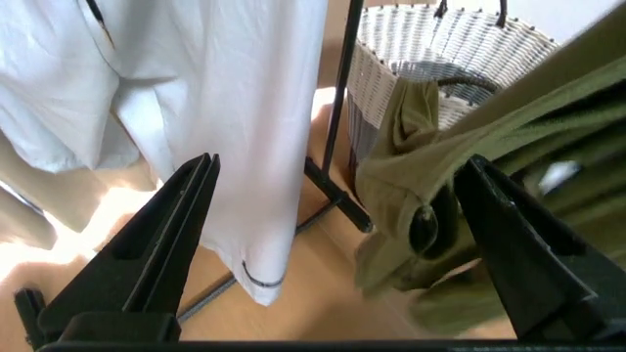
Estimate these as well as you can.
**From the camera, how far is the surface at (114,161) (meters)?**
0.533 m.

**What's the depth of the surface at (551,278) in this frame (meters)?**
0.097 m.

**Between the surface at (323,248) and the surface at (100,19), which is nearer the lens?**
The surface at (100,19).

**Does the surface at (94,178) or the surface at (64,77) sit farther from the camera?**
The surface at (94,178).

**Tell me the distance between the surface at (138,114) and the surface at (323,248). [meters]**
0.552 m.

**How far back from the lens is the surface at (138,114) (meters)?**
0.367 m.

